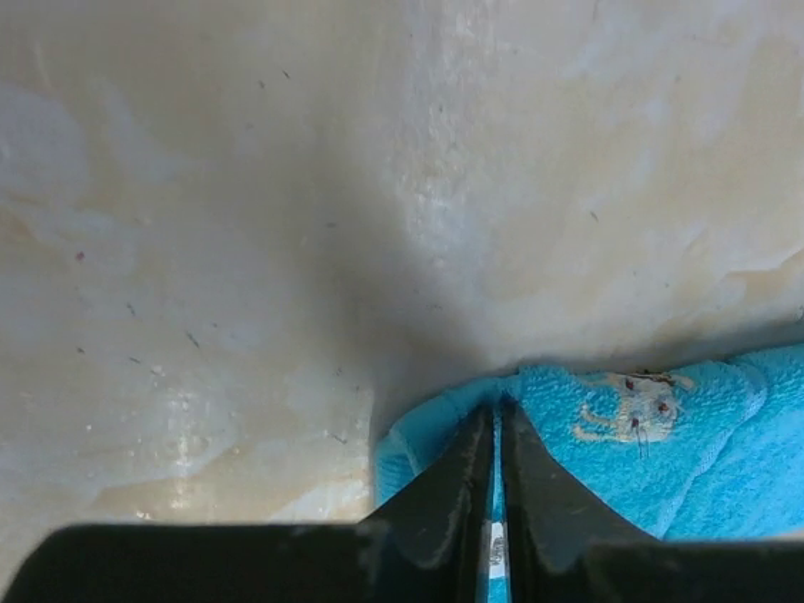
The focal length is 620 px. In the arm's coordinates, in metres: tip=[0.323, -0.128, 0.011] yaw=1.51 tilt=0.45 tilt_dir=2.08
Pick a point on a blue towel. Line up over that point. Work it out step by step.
Blue towel: pixel (726, 449)
Going straight down, the gripper lands at: (488, 411)
Error right in the picture: about 0.075 m
Error up in the picture: about -0.034 m
Picture right, in the arm's axes = (cos(yaw), sin(yaw)) = (cos(1.51), sin(1.51)) = (0.061, 0.998)
Picture up, in the arm's axes = (-sin(yaw), cos(yaw)) = (-0.998, 0.061)
Move = error right * picture right + error up * picture up = 0.075 * (0.061, 0.998) + (-0.034) * (-0.998, 0.061) = (0.039, 0.073) m
Goal = tip + move = (0.323, -0.128) + (0.039, 0.073) = (0.362, -0.055) m
Length of the move = sqrt(0.039^2 + 0.073^2) = 0.083 m
Lined up before moving (within 0.02 m)? 0.083 >= 0.02, so no
